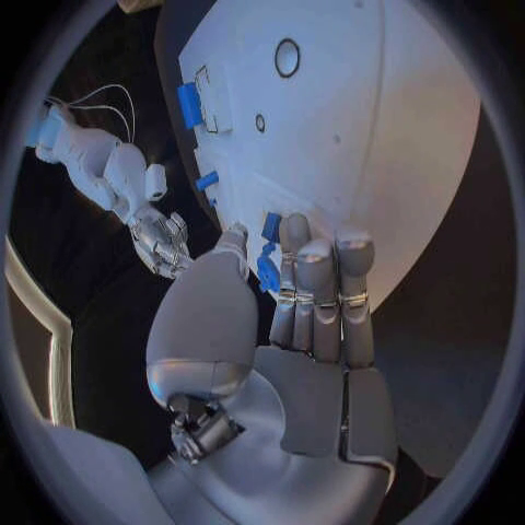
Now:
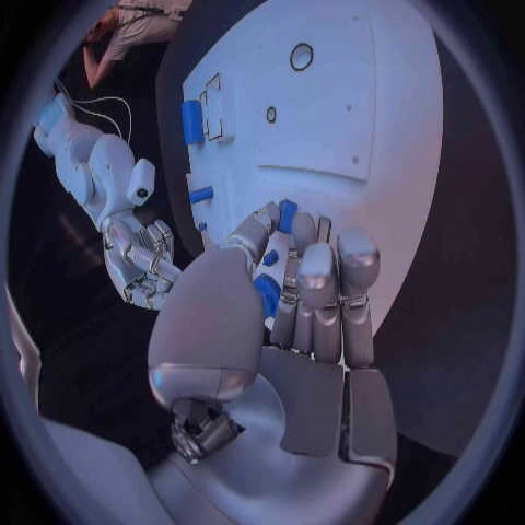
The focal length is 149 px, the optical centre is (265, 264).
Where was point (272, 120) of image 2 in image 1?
[262, 130]
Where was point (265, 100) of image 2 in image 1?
[254, 102]
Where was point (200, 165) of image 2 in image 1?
[205, 147]
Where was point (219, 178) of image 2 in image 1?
[222, 165]
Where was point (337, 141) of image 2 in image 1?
[324, 174]
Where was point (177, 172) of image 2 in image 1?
[187, 143]
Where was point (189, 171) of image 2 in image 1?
[197, 146]
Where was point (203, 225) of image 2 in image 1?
[214, 201]
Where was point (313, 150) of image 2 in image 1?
[300, 175]
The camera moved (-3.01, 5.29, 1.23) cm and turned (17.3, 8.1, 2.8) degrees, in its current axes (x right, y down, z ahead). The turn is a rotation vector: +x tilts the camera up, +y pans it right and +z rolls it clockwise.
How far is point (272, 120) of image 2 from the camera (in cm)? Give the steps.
In image 1: (262, 130)
Lens distortion: too large to triangulate
Depth by eye: about 11.6 cm
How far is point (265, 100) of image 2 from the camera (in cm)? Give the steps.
In image 1: (254, 102)
Lens distortion: too large to triangulate
Depth by eye: about 11.2 cm
